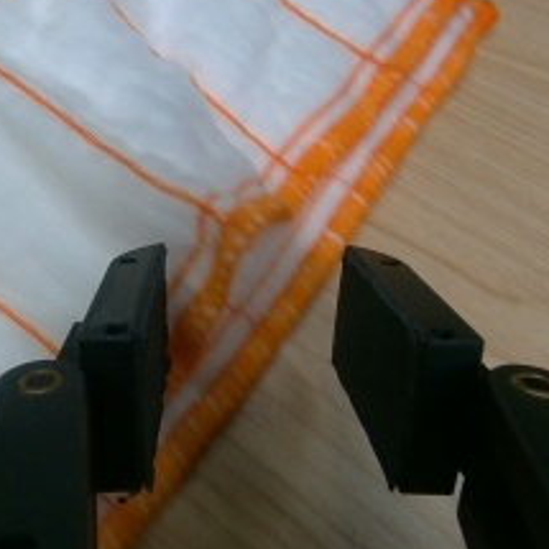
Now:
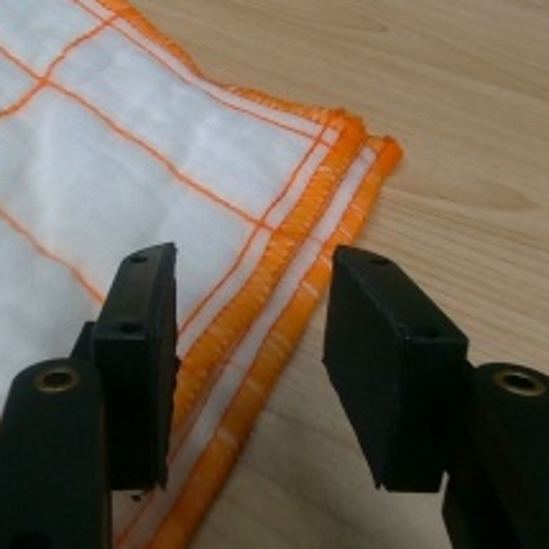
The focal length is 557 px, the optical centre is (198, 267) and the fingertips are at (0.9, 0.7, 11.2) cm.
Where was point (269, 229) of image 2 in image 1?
[375, 63]
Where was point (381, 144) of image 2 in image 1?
[480, 5]
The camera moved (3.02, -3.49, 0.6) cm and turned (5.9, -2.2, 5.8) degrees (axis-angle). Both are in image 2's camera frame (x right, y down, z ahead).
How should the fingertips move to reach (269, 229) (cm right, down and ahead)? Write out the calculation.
In image 1: (375, 63)
Lens distortion: small
With the camera's turn undone = (375, 63) rotated by (-5.9, 2.2, -5.8) degrees = (374, 106)
Shift in y = 106 - 229 = -123 px
Pixels from centre = 106 - 267 = -161 px
Depth = (focal length × move down - pixels from centre × move ahead) / shift = (557 × (-3.49) - (-161) × 0.6) / (-123) = (-1943.93 - (-96.6)) / (-123) = -1847.33 / (-123) = 15.0 cm
Right of the camera = (x - centre x) × depth / focal length = (269 - 198) × 15.0 / 557 = 1.9 cm
Down from the camera = (y - centre y) × depth / focal length = (229 - 267) × 15.0 / 557 = -1.0 cm
Offset = (right, down, depth) - fingertips = (1.9, -1.0, 15.0) - (0.9, 0.7, 11.2) = (1.0, -1.7, 3.8) cm
Is that point where the fingertips would close? no
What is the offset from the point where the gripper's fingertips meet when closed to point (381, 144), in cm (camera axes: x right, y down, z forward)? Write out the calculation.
In image 1: (480, 5)
Lens distortion: small
With the camera's turn undone = (480, 5) rotated by (-5.9, 2.2, -5.8) degrees = (469, 41)
Shift in y = 41 - 144 = -103 px
Pixels from centre = 41 - 267 = -226 px
Depth = (focal length × move down - pixels from centre × move ahead) / shift = (557 × (-3.49) - (-226) × 0.6) / (-103) = (-1943.93 - (-135.6)) / (-103) = -1808.33 / (-103) = 17.6 cm
Right of the camera = (x - centre x) × depth / focal length = (381 - 198) × 17.6 / 557 = 5.8 cm
Down from the camera = (y - centre y) × depth / focal length = (144 - 267) × 17.6 / 557 = -3.9 cm
Offset = (right, down, depth) - fingertips = (5.8, -3.9, 17.6) - (0.9, 0.7, 11.2) = (4.9, -4.6, 6.4) cm
Is that point where the fingertips would close? no
